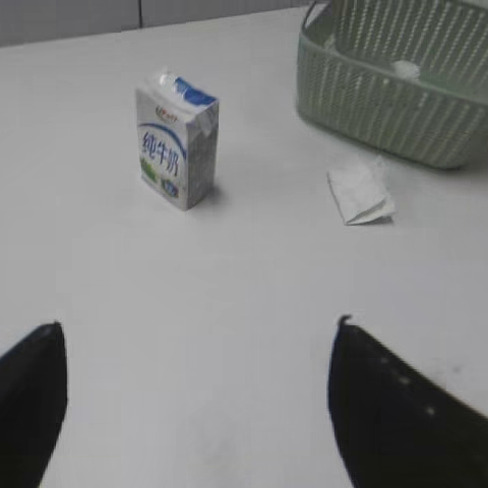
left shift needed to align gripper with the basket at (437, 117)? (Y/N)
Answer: N.
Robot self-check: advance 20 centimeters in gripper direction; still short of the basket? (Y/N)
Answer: Y.
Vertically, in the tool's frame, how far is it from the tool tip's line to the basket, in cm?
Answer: Around 1.1 centimeters up, I think.
